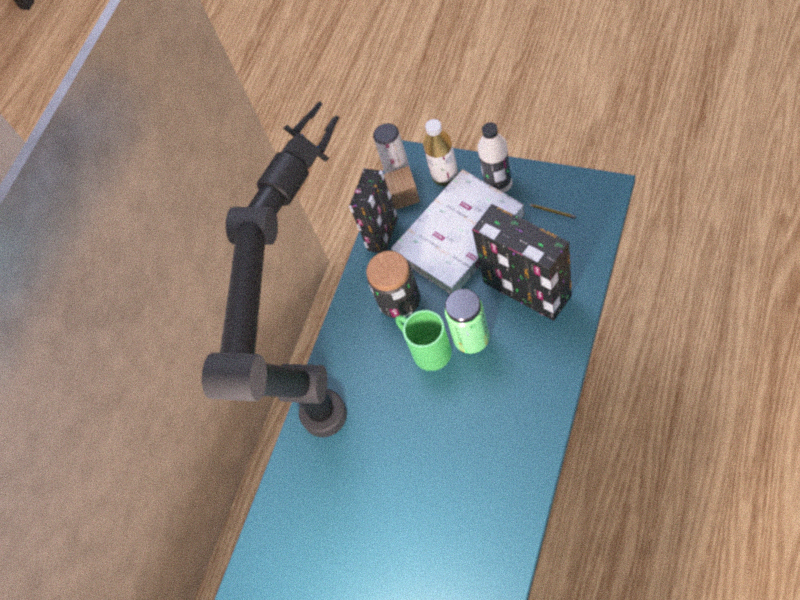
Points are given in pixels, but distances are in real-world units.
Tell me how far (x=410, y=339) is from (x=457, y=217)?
0.28 metres

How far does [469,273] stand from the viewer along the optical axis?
1795mm

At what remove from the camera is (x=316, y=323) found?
8.530 feet

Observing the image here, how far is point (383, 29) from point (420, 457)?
185.6cm

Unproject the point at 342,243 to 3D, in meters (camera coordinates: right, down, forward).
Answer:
(-0.168, -0.165, 2.711)

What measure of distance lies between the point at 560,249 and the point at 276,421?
1163 mm

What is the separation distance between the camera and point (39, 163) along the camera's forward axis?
148.0 cm

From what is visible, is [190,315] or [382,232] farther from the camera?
[190,315]

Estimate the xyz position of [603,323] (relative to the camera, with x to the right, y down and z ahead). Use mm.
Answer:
(535, 62, 2439)

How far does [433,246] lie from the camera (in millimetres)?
1816

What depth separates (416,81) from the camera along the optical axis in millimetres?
2951

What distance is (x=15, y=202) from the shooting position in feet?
4.75

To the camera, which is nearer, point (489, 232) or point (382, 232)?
point (489, 232)

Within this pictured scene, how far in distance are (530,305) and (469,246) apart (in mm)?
170

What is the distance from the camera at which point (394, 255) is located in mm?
1716

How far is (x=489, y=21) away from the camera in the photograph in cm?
301.3

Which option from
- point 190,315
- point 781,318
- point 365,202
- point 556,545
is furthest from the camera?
point 781,318
